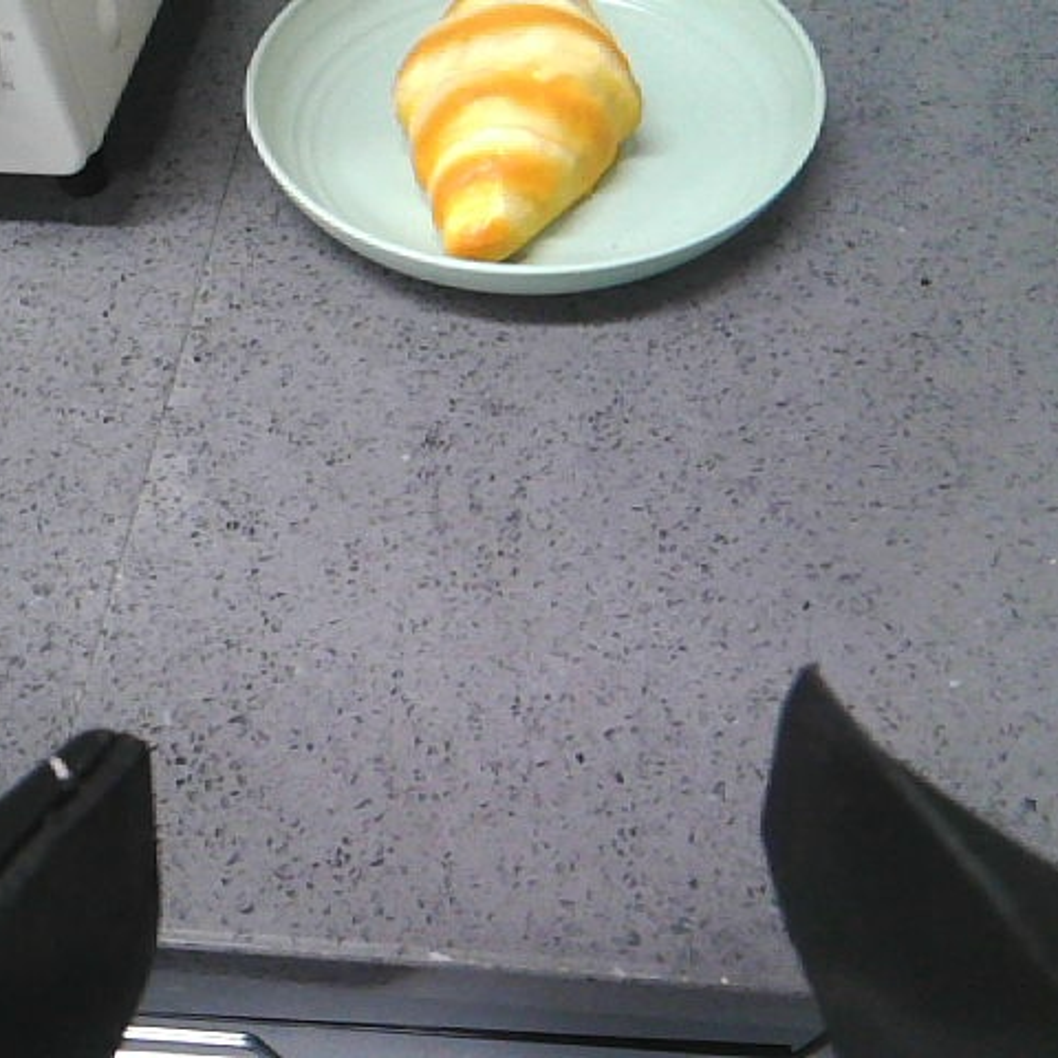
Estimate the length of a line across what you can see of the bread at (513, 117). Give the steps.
Real span ≈ 7.7 cm
Edges: (410, 158), (632, 71)
Apparent span = sqrt((632 - 410)^2 + (158 - 71)^2) = 238 px
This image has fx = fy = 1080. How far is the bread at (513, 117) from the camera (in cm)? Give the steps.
Depth = focal length * real span / apparent span = 1080 * 7.7 / 238 = 34.9 cm
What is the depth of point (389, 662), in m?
0.281
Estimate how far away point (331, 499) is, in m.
0.311
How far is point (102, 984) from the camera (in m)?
0.101
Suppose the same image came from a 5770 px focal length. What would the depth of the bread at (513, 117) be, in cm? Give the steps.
Depth = focal length * real span / apparent span = 5770 * 7.7 / 238 = 186.7 cm
